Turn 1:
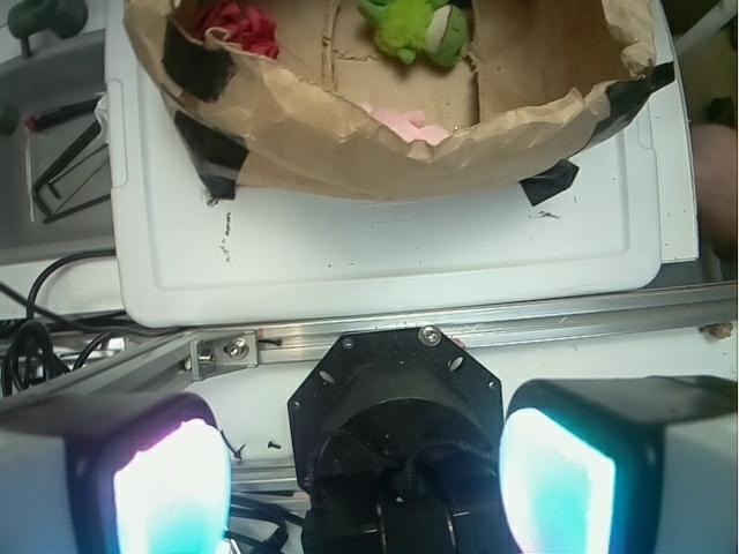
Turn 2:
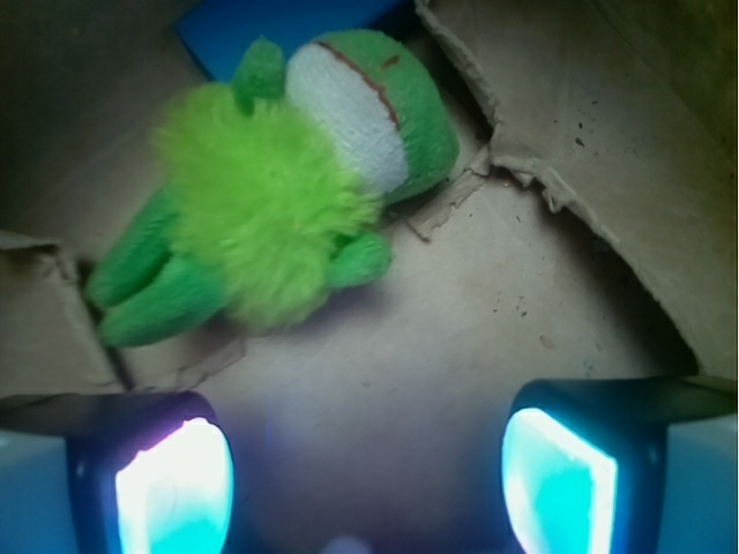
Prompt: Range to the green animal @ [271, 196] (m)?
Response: approx. 0.065 meters

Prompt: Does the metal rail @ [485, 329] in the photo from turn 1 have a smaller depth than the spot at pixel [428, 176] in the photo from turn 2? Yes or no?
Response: no

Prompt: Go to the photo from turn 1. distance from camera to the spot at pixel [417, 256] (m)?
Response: approx. 0.280 meters

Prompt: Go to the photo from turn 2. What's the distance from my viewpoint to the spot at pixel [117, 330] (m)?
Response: approx. 0.070 meters

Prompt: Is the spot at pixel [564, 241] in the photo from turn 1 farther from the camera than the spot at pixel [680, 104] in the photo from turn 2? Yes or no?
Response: yes

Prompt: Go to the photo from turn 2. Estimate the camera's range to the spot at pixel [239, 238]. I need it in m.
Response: approx. 0.065 meters

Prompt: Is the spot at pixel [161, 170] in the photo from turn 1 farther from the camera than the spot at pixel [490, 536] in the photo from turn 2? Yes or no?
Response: yes

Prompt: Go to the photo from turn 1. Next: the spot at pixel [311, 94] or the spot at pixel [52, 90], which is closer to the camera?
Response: the spot at pixel [311, 94]

